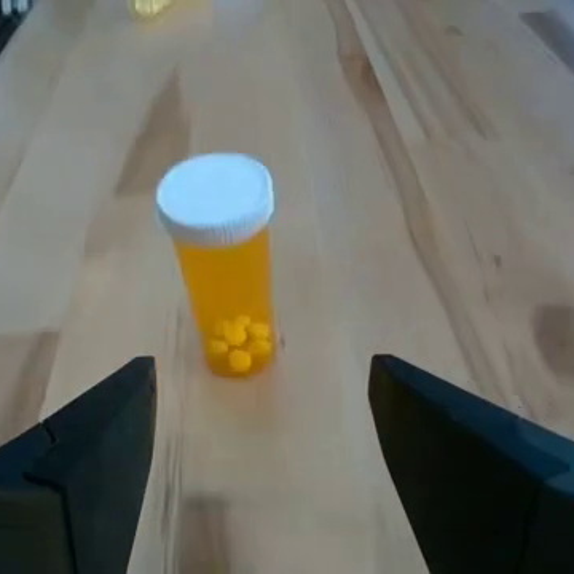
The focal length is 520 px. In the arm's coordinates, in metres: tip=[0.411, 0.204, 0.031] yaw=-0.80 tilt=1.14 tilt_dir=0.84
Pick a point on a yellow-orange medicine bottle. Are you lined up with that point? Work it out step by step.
Yellow-orange medicine bottle: at (214, 193)
Where the gripper would land if lowered vertically: (284, 458)
Gap right in the picture ≈ -0.008 m
Gap up in the picture ≈ 0.030 m
Picture right, in the arm's axes = (cos(yaw), sin(yaw)) = (cos(-0.80), sin(-0.80)) = (0.697, -0.717)
Picture up, in the arm's axes = (-sin(yaw), cos(yaw)) = (0.717, 0.697)
Move = gap right × picture right + gap up × picture up = -0.008 × (0.697, -0.717) + 0.030 × (0.717, 0.697) = (0.016, 0.027) m
Target = tip + move = (0.411, 0.204) + (0.016, 0.027) = (0.427, 0.231) m
Distance to move = √(0.016² + 0.027²) = 0.031 m
Lined up (within 0.02 m)? 0.031 ≥ 0.02, so no
